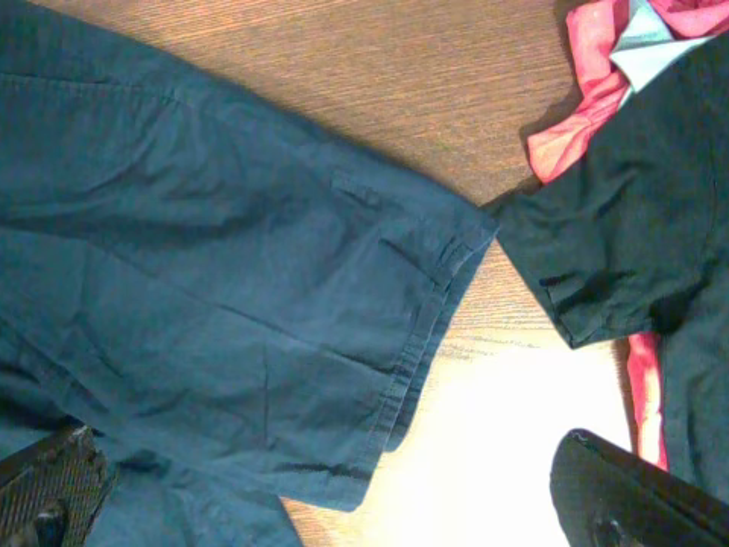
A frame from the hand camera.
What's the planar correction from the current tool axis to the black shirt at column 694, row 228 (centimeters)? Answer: right 25.6cm / down 4.3cm
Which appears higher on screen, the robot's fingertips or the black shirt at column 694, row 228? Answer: the black shirt at column 694, row 228
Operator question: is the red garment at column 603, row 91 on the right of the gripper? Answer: yep
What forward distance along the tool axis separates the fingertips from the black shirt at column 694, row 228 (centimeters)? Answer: 25.2cm
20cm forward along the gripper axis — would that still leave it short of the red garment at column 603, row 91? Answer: yep
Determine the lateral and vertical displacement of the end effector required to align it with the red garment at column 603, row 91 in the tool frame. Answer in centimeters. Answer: right 19.2cm / up 4.4cm
